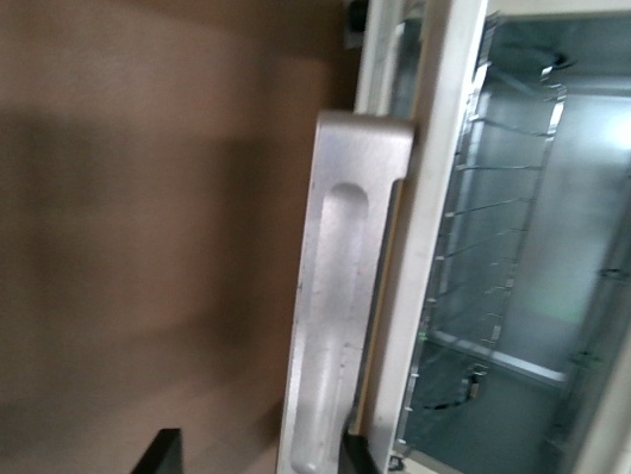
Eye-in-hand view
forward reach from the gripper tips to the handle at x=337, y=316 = 1 cm
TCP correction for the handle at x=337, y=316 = 2 cm to the right / 4 cm up
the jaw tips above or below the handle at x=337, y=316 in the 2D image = below
